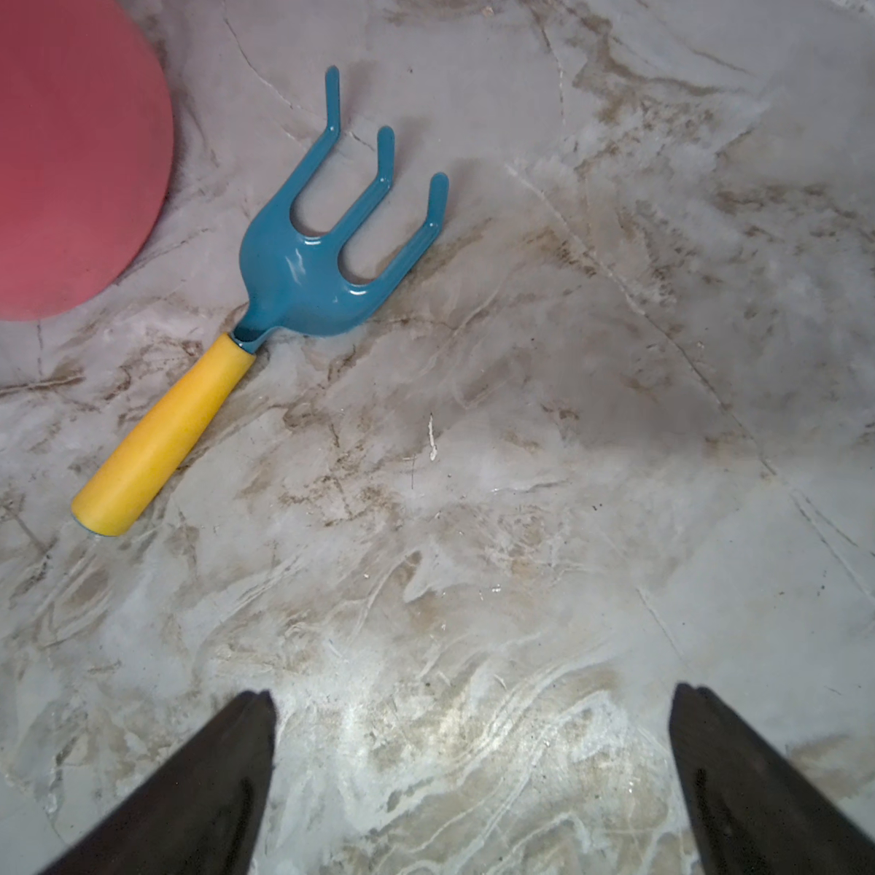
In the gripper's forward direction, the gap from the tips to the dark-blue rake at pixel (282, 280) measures 16.3 cm.
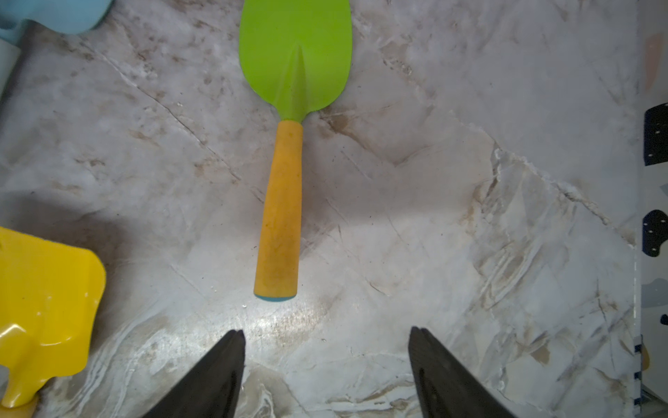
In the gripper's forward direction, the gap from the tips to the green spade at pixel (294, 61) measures 11.0 cm.
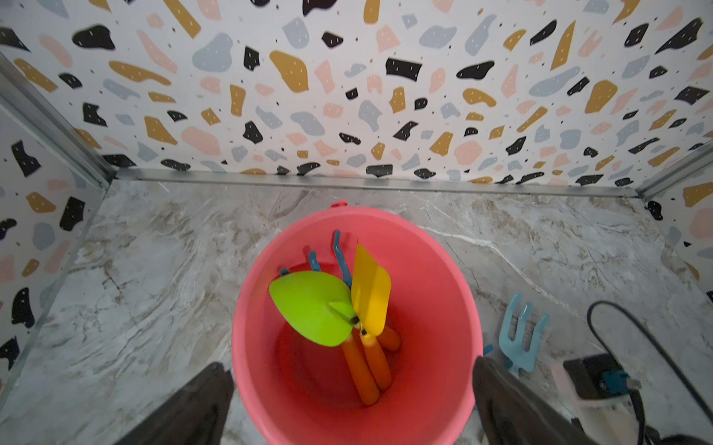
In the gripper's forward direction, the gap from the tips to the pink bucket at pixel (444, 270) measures 14.3 cm.
